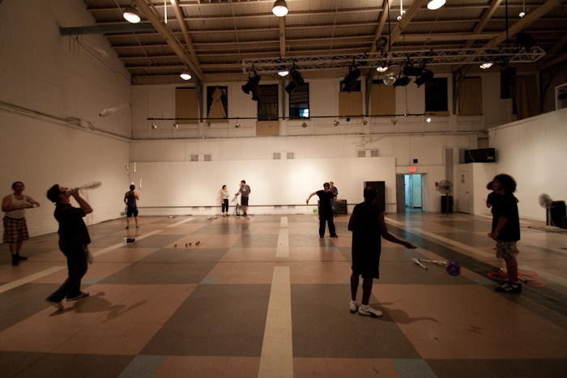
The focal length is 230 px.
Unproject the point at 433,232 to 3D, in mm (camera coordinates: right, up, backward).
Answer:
(5029, -1464, -7848)

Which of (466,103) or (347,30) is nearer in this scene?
(347,30)

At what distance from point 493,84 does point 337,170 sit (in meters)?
9.87

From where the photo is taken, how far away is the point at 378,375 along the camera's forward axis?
202 cm

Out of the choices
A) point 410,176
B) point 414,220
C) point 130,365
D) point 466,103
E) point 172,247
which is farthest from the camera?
point 410,176

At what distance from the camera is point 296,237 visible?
7.43 metres

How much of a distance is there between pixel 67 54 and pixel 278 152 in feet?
31.9

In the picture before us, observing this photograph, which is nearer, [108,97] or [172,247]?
[172,247]

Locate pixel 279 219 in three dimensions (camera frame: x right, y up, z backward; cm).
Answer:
(-18, -149, -1134)

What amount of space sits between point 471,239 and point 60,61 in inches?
608

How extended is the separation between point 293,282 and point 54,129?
1048 cm

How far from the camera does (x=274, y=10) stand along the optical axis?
6.51 metres

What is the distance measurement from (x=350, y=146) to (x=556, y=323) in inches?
446

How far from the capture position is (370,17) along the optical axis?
1024cm

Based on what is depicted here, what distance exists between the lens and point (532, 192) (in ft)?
33.1

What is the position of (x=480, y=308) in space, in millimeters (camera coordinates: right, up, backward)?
(2622, -1594, -3117)

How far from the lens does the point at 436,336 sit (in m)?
2.55

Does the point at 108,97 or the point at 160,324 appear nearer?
the point at 160,324

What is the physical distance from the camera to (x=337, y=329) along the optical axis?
2678mm

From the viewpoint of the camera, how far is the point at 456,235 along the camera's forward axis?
24.1ft

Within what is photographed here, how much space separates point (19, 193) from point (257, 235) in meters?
5.81

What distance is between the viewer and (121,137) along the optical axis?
1266cm

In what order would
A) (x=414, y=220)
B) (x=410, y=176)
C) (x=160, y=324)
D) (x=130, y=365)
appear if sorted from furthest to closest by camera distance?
(x=410, y=176) → (x=414, y=220) → (x=160, y=324) → (x=130, y=365)
